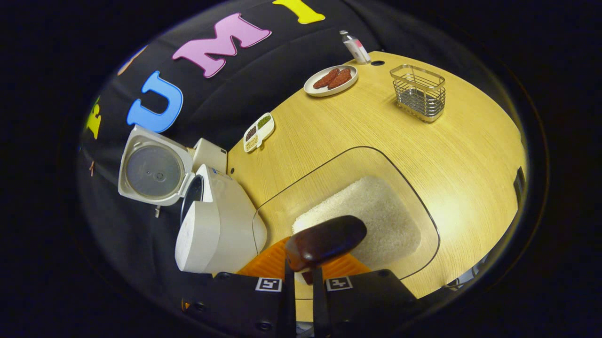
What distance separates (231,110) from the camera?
0.576 m

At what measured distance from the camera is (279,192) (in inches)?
13.64

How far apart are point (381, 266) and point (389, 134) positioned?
0.869ft

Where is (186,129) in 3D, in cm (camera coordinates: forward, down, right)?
(54.6, -24.3, -57.7)

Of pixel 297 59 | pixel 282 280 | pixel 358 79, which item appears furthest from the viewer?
pixel 297 59

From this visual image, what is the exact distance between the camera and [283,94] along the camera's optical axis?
2.014 feet

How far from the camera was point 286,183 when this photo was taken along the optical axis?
1.147 ft

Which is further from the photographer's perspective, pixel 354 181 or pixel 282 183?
pixel 282 183

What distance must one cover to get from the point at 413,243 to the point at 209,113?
0.818 metres

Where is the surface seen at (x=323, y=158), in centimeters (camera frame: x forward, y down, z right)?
(31.9, -3.4, 4.6)

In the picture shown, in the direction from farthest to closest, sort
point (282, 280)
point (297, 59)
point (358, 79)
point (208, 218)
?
point (297, 59)
point (358, 79)
point (208, 218)
point (282, 280)

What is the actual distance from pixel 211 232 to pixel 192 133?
2.165 ft

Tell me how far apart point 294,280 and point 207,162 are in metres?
0.555

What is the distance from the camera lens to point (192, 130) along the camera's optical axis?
0.566m

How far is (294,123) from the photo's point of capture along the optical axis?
0.440m

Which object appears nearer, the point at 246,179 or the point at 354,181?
the point at 354,181

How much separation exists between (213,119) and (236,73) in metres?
0.268

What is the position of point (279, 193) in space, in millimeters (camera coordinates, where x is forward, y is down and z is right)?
(346, 54, -54)

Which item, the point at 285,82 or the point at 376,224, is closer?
the point at 376,224

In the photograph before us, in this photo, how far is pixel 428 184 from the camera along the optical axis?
17.2cm

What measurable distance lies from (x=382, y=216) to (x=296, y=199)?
0.181 metres

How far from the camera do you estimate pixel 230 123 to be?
628 mm

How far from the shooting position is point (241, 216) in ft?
0.817
